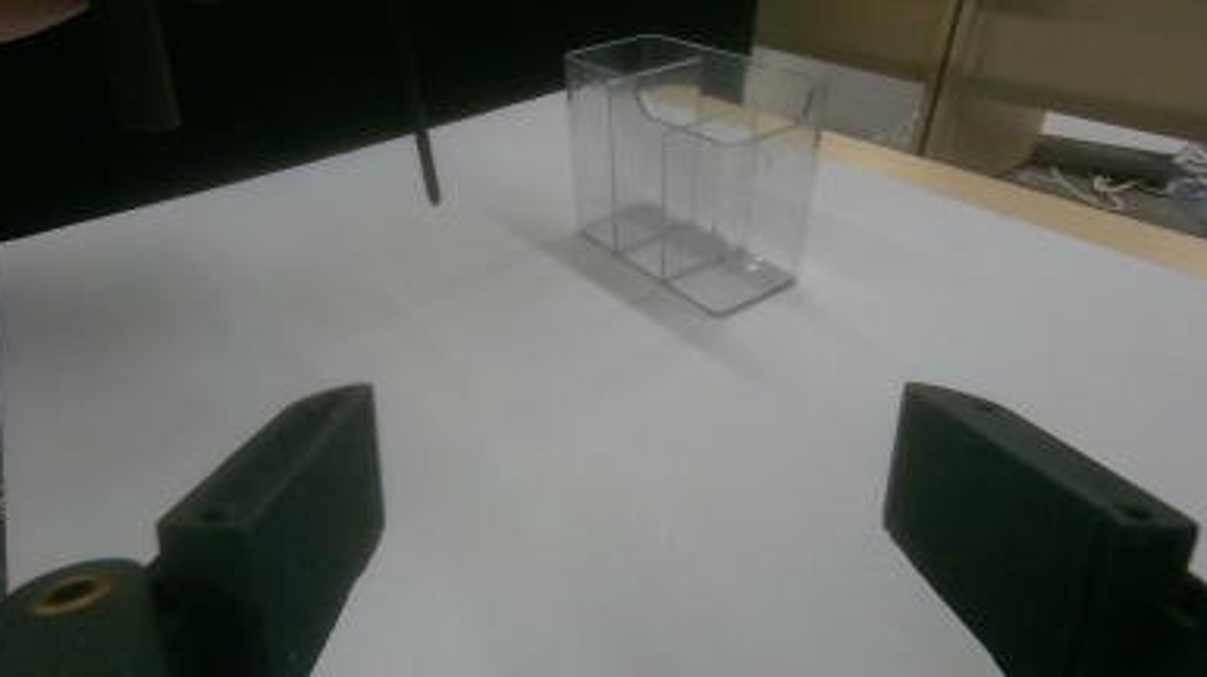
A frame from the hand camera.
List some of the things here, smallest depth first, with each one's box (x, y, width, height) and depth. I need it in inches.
clear plastic organizer: [564, 34, 264, 279]; 11.9 in
white cable: [1019, 166, 122, 47]; 70.6 in

